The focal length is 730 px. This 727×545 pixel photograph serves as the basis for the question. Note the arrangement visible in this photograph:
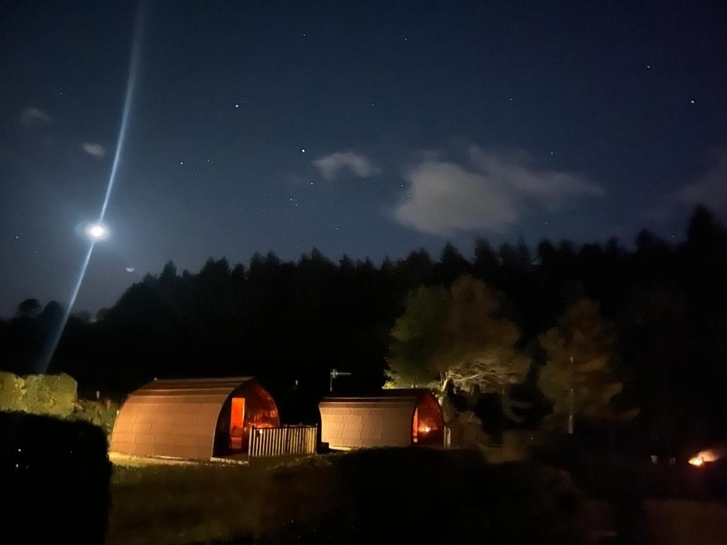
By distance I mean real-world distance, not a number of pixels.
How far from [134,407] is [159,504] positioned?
11782 mm

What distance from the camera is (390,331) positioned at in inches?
1346

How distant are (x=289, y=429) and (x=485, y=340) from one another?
10.2 metres

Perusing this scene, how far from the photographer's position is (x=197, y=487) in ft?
33.0

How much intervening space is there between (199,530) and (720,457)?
26.5m

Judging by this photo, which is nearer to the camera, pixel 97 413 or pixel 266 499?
pixel 266 499

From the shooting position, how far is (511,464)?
16.1m

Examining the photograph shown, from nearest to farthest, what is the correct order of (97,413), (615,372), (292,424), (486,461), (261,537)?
(261,537)
(486,461)
(97,413)
(292,424)
(615,372)

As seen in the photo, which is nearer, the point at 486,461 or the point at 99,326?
the point at 486,461

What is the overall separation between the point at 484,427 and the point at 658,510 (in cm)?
1060

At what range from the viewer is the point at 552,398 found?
29.8 m

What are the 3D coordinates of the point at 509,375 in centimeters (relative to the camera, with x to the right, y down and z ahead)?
(563, 397, 2820)

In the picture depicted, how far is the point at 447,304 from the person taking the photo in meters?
28.2

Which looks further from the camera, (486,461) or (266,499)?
(486,461)

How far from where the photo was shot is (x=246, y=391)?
2028 centimetres

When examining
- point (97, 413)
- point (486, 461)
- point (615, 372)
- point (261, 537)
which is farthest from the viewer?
point (615, 372)

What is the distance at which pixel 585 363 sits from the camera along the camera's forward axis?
28281 mm

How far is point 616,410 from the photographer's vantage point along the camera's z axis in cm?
3031

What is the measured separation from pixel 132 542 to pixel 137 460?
9.78 meters

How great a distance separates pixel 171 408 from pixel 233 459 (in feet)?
9.45

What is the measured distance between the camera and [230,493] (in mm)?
10195

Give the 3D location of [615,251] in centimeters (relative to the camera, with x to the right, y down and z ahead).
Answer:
(1595, -136, 4622)

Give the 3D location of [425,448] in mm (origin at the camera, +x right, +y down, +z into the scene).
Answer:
(1137, 3223, 13359)
